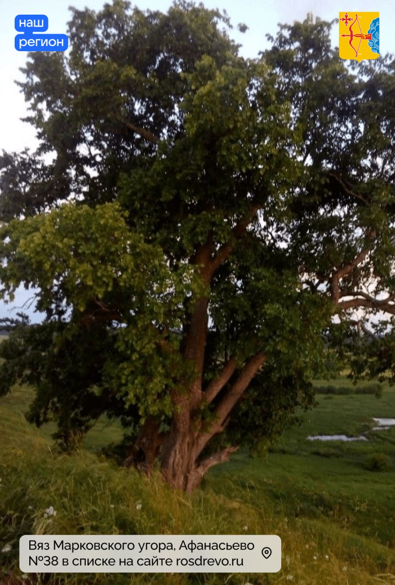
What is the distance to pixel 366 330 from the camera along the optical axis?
598 inches

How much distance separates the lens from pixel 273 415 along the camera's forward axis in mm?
15508

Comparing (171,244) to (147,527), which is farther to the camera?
(171,244)

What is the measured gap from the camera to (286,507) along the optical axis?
21.0 m

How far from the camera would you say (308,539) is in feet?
25.6

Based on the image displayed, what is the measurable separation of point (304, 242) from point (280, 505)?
1201 cm

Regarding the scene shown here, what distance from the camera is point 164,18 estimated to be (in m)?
12.9

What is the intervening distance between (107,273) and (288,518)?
8.04 metres

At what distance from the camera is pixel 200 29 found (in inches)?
511

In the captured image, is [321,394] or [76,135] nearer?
[76,135]

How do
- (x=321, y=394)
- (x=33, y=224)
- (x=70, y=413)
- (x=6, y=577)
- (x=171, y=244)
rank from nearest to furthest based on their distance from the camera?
1. (x=6, y=577)
2. (x=33, y=224)
3. (x=171, y=244)
4. (x=70, y=413)
5. (x=321, y=394)

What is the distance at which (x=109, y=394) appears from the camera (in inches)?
625

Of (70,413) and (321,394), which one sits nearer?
(70,413)

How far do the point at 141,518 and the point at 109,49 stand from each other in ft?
40.5

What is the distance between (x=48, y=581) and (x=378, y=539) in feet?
54.9

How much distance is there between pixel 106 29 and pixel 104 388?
10.1 meters

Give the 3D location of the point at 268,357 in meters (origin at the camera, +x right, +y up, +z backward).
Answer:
(1.76, -1.62, -12.54)

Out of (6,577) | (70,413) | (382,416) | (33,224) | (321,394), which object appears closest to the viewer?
(6,577)

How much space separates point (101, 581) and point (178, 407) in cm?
739

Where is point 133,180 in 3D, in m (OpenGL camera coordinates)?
(-1.60, 2.79, -12.51)

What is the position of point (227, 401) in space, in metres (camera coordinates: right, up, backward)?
(0.84, -3.07, -14.09)

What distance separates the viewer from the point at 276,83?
490 inches

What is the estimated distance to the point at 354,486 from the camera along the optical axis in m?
27.8
